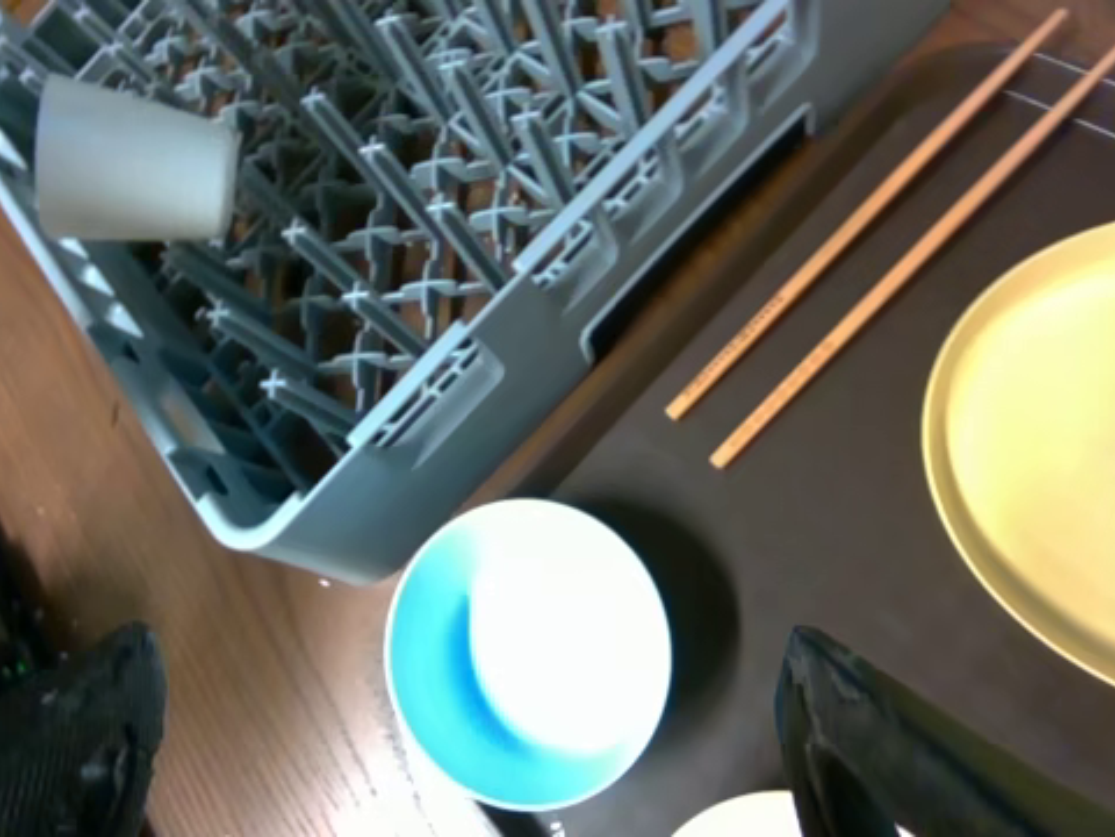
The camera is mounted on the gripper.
Operator: If this photo were printed on thin paper and viewed from the printed side, on which side would the pale-yellow plate at (x=1067, y=391) be: left or right?
Robot: right
Operator: If the camera swivels sideways, in which direction, left or right, does the pale-yellow plate at (x=1067, y=391) get centred before it is lost?
Robot: right
